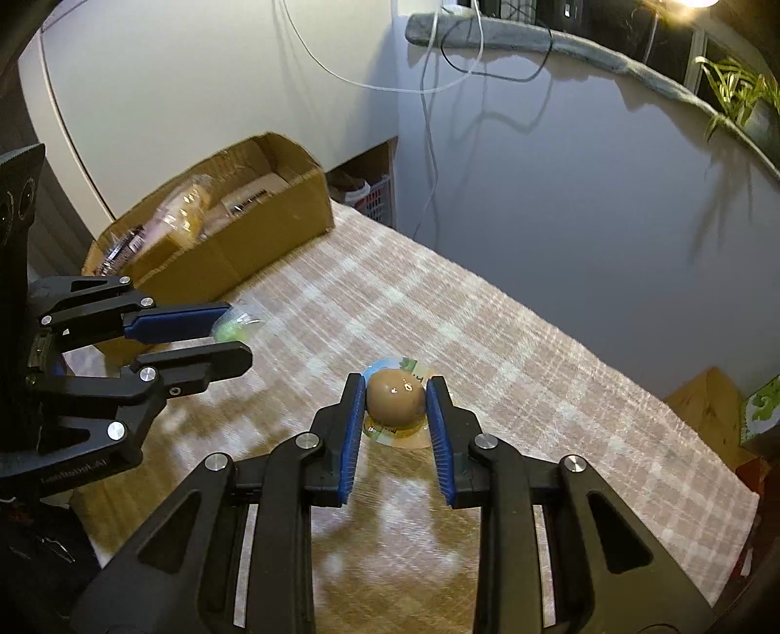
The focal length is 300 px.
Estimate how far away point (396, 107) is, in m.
0.600
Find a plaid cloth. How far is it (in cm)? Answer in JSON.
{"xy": [361, 296], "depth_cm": 22.4}
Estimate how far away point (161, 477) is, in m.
0.141
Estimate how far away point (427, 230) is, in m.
0.838
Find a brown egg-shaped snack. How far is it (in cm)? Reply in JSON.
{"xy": [394, 392], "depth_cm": 11.8}
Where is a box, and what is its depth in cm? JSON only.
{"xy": [277, 223], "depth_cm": 22.1}
